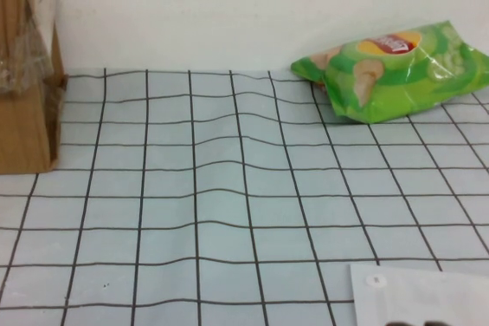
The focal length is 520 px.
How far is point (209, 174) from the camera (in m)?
0.490
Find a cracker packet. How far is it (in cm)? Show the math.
Position in the image: (388, 77)
Edges: (382, 35), (404, 114)
Apparent size = √((404 - 382)² + (114 - 35)²) = 82 px
Physical size ≈ 8.7 cm
Distance = focal length × physical size / apparent size = 520 × 8.7 / 82 = 55.2 cm
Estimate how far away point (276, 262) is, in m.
0.420
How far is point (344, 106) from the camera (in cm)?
55.0
